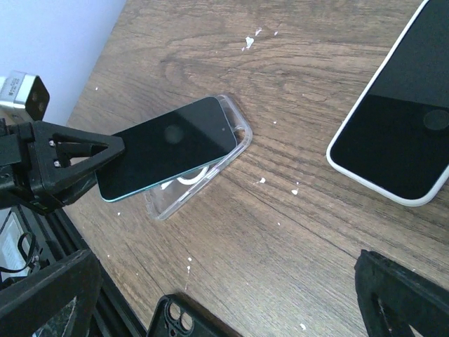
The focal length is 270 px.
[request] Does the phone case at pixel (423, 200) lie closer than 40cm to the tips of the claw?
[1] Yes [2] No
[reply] [1] Yes
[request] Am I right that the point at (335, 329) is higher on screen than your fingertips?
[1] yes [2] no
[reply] [2] no
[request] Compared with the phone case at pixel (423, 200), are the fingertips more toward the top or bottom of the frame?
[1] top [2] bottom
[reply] [2] bottom
